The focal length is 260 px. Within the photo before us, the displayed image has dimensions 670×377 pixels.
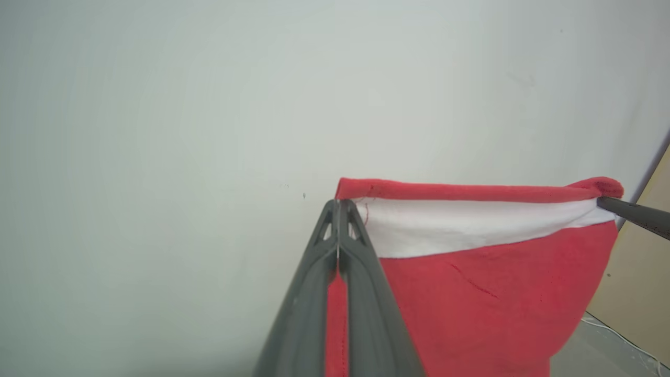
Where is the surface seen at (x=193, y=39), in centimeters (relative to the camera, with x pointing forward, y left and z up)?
(32.7, 18.2, 18.5)

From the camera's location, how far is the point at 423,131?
1.276 ft

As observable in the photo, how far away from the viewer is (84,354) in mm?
328

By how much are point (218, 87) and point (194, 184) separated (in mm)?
134

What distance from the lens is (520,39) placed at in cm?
39.6

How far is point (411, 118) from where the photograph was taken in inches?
14.66

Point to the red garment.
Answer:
(470, 292)

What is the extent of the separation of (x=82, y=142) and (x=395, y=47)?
41.5 centimetres

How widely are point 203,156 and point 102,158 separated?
0.444ft

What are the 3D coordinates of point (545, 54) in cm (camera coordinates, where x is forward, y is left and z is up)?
(43.7, -37.8, 22.5)

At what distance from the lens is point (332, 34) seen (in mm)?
300

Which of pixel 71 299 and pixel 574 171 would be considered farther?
pixel 574 171

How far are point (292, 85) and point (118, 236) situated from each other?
0.273 m

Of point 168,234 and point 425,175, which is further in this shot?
point 425,175

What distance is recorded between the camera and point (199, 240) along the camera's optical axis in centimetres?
33.1

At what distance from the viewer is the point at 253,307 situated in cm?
39.7

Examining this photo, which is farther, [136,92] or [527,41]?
[527,41]

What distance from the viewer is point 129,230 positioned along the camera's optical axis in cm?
29.6
